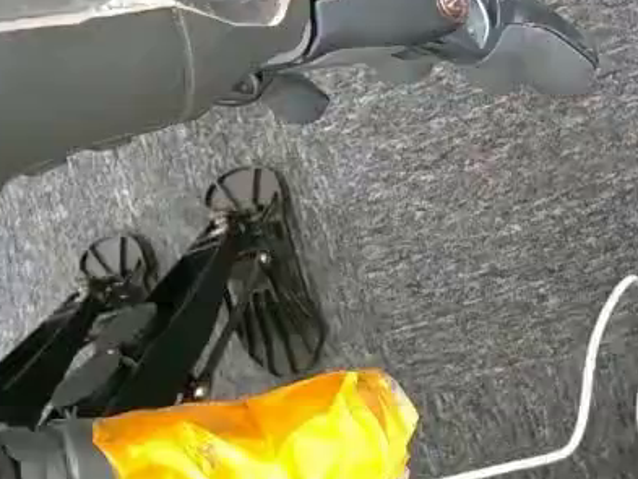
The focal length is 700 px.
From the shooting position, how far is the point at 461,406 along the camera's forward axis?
750 mm

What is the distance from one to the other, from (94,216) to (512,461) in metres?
0.62

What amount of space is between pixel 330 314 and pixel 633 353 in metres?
0.34

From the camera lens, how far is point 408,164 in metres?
0.77

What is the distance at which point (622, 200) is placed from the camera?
67.0 cm

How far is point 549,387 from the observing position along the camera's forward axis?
0.71m

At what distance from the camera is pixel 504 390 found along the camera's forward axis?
0.73 m

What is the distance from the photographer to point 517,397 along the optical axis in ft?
2.37

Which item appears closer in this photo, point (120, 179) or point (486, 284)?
point (486, 284)

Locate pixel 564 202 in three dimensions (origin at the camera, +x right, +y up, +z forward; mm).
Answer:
(254, 39, 695)

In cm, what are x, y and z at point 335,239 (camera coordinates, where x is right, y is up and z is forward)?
(2.1, -0.1, 81.1)

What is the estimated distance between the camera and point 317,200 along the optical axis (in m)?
0.82

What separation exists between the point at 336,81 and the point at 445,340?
0.32 meters

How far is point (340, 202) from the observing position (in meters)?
0.81

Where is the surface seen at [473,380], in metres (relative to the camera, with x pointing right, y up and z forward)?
(0.169, -0.155, 0.744)

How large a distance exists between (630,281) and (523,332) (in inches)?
4.84

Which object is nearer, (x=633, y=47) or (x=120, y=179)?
(x=633, y=47)

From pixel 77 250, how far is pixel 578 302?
0.66 m

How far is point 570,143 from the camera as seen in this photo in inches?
27.18

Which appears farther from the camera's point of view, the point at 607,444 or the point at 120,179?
the point at 120,179

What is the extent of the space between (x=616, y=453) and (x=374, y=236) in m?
0.35
